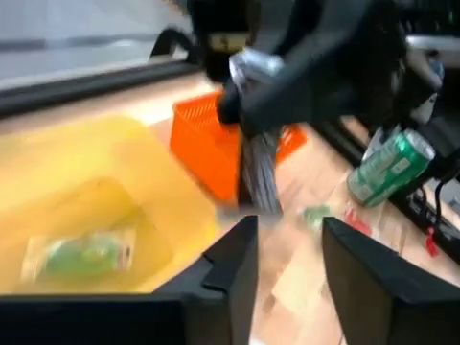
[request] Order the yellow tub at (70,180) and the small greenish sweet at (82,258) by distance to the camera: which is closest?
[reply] The small greenish sweet
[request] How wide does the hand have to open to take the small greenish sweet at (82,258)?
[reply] 28 millimeters
